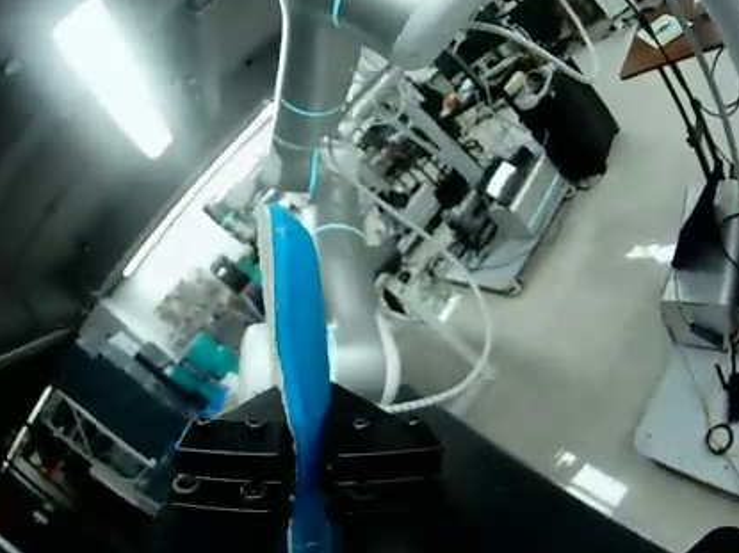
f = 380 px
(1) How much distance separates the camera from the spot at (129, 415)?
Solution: The camera is 154.1 cm from the spot at (129, 415).
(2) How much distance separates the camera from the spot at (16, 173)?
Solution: The camera is 188.4 cm from the spot at (16, 173).
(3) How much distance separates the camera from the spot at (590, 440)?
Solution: The camera is 96.6 cm from the spot at (590, 440).
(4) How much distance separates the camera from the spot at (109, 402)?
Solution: The camera is 150.9 cm from the spot at (109, 402).
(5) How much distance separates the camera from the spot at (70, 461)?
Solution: The camera is 269.8 cm from the spot at (70, 461).
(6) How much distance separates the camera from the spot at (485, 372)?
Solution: The camera is 155.4 cm from the spot at (485, 372).
